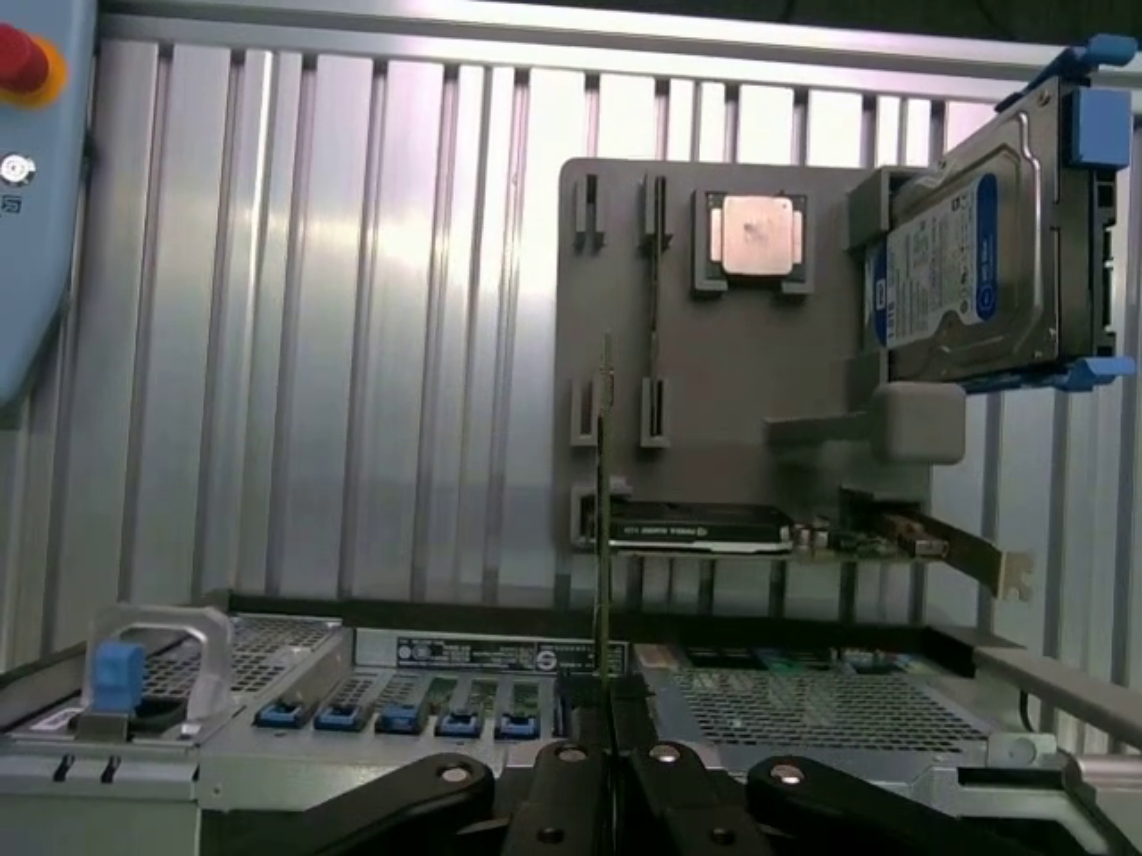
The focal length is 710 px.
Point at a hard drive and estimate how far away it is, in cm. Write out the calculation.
Pixel: (989, 271)
Edge pixels: (990, 123), (990, 375)
Span in pixels = 375 - 123 = 252 px
Real span: about 10.0 cm
Distance = focal length * real span / span in pixels = 710 * 10.0 / 252 = 28.2 cm
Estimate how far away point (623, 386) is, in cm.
38.0
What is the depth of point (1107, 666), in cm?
39.5
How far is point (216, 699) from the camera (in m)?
0.244
